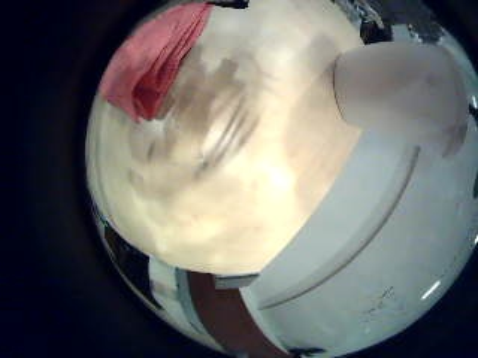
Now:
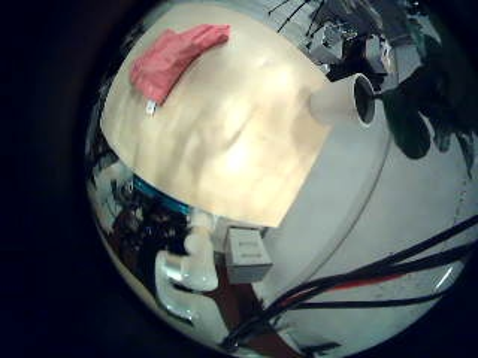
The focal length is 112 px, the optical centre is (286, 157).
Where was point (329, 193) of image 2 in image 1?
[331, 209]
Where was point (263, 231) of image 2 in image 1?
hidden
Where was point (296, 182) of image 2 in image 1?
[290, 230]
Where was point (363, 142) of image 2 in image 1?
[383, 148]
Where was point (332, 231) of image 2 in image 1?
[329, 256]
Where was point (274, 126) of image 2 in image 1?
[232, 127]
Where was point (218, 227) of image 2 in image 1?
hidden
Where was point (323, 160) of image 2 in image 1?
hidden
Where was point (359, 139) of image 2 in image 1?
[378, 143]
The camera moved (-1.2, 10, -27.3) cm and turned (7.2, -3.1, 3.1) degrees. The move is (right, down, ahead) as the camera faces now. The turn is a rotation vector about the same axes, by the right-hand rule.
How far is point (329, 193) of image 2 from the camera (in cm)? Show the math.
Same point in image 1: (331, 209)
Lens distortion: too large to triangulate
Estimated depth ≈ 84.8 cm
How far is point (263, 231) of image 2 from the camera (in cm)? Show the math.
Same point in image 1: hidden, so can't triangulate
Estimated depth ≈ 127.9 cm
